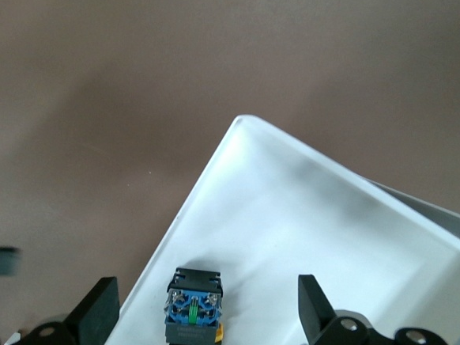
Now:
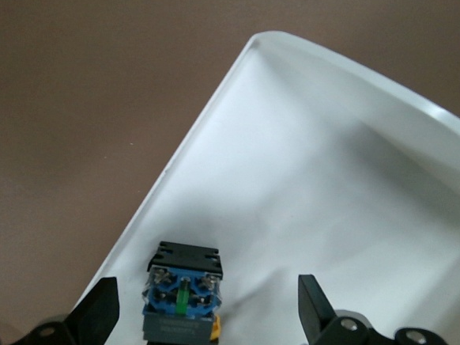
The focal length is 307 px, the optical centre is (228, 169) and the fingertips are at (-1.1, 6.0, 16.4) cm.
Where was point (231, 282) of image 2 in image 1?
[229, 298]
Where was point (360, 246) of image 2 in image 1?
[331, 267]
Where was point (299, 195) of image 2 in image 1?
[280, 231]
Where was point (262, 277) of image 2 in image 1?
[253, 294]
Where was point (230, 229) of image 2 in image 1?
[228, 258]
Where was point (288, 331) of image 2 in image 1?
[276, 335]
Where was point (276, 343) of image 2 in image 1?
[267, 344]
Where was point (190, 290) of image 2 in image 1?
[198, 306]
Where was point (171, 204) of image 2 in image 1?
[183, 240]
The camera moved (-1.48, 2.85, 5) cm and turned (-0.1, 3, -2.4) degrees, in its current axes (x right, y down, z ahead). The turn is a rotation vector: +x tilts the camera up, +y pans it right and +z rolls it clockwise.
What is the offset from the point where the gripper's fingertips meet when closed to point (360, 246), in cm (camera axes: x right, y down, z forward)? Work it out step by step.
Same point in image 1: (331, 267)
Lens distortion: small
With the camera's turn undone = (331, 267) rotated by (0.1, -3, 2.4) degrees = (309, 269)
Parallax in x = 309 - 360 = -51 px
Pixels from centre = 309 - 228 = 81 px
Depth = (focal length · move right - pixels from centre · move ahead) / parallax = (307 · (-1.48) - 81 · 5) / (-51) = (-454.36 - 405) / (-51) = -859.36 / (-51) = 16.9 cm
Right of the camera = (x - centre x) · depth / focal length = (360 - 228) · 16.9 / 307 = 7.3 cm
Down from the camera = (y - centre y) · depth / focal length = (246 - 169) · 16.9 / 307 = 4.2 cm
From the fingertips = (right, down, depth) - fingertips = (7.3, 4.2, 16.9) - (-1.1, 6.0, 16.4) = (8.4, -1.8, 0.5) cm
Between the fingers? no
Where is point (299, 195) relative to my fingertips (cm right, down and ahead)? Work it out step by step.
Same point in image 1: (280, 231)
Lens distortion: small
With the camera's turn undone = (280, 231) rotated by (0.1, -3, 2.4) degrees = (261, 232)
Parallax in x = 261 - 299 = -38 px
Pixels from centre = 261 - 228 = 33 px
Depth = (focal length · move right - pixels from centre · move ahead) / parallax = (307 · (-1.48) - 33 · 5) / (-38) = (-454.36 - 165) / (-38) = -619.36 / (-38) = 16.3 cm
Right of the camera = (x - centre x) · depth / focal length = (299 - 228) · 16.3 / 307 = 3.8 cm
Down from the camera = (y - centre y) · depth / focal length = (195 - 169) · 16.3 / 307 = 1.4 cm
From the fingertips = (right, down, depth) - fingertips = (3.8, 1.4, 16.3) - (-1.1, 6.0, 16.4) = (4.9, -4.6, -0.1) cm
Between the fingers? no
